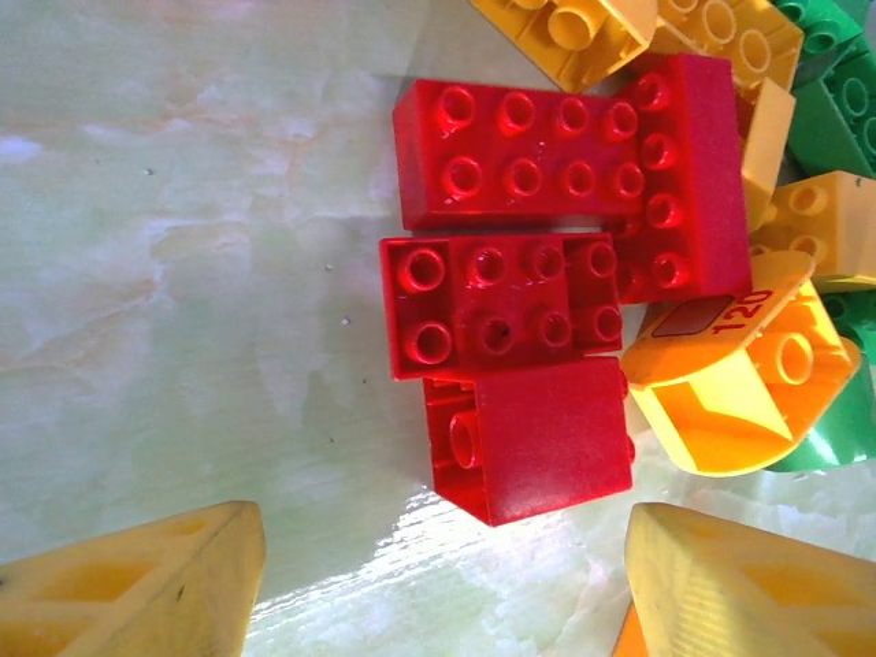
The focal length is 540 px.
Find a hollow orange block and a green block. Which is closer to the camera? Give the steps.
Hollow orange block: pixel (731, 375), depth ≈ 13.1 cm
Green block: pixel (841, 438), depth ≈ 15.9 cm
Depths: 13.1 < 15.9
Closer to the camera: hollow orange block
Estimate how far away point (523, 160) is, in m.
0.126
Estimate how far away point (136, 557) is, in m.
0.071
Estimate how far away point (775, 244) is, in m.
0.174
